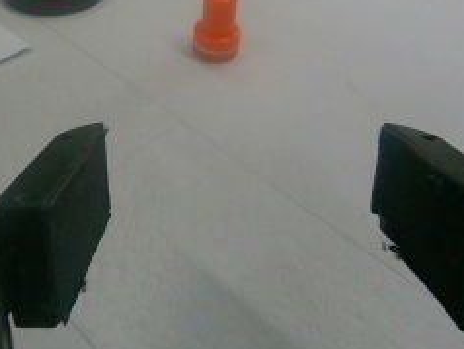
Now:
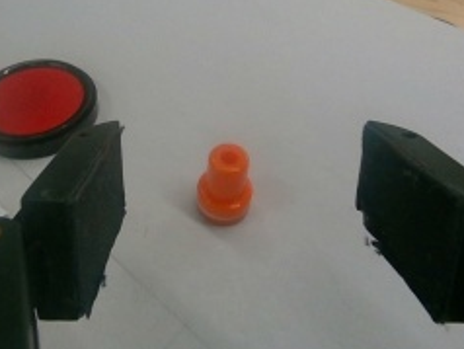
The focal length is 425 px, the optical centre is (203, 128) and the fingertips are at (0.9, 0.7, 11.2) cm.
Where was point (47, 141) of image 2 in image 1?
out of view
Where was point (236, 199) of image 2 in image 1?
[225, 34]
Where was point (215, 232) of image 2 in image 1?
[208, 67]
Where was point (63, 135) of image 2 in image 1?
out of view
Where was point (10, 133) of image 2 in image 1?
out of view
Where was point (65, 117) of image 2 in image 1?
out of view
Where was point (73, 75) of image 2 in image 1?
out of view
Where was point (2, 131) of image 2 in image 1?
out of view
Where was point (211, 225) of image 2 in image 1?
[206, 61]
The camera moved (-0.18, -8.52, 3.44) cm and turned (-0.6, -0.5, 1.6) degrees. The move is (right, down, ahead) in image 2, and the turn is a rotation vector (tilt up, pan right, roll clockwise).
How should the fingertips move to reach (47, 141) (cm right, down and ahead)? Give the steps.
Same point in image 1: out of view, so can't triangulate
Depth by eye ≈ 21.9 cm
Right of the camera = (x − centre x) × depth ÷ focal length = (47 − 203) × 21.9 ÷ 425 = -8.0 cm
Down from the camera = (y − centre y) × depth ÷ focal length = (141 − 128) × 21.9 ÷ 425 = 0.7 cm
From the fingertips = (right, down, depth) − fingertips = (-8.0, 0.7, 21.9) − (0.9, 0.7, 11.2) = (-8.9, 0.0, 10.7) cm
Would the fingertips close on that exact spot? no
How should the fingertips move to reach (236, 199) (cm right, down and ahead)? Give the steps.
Same point in image 1: (225, 34)
Lens distortion: small
With the camera's turn undone = (225, 34) rotated by (0.6, 0.5, -1.6) degrees = (226, 29)
Shift in y = 29 − 199 = -170 px
Pixels from centre = 29 − 128 = -99 px
Depth = (focal length × move down − pixels from centre × move ahead) ÷ shift = (425 × (-8.52) − (-99) × 3.44) ÷ (-170) = (-3621 − (-340.56)) ÷ (-170) = -3280.44 ÷ (-170) = 19.3 cm
Right of the camera = (x − centre x) × depth ÷ focal length = (236 − 203) × 19.3 ÷ 425 = 1.5 cm
Down from the camera = (y − centre y) × depth ÷ focal length = (199 − 128) × 19.3 ÷ 425 = 3.2 cm
From the fingertips = (right, down, depth) − fingertips = (1.5, 3.2, 19.3) − (0.9, 0.7, 11.2) = (0.6, 2.5, 8.1) cm
Would the fingertips close on that exact spot? no
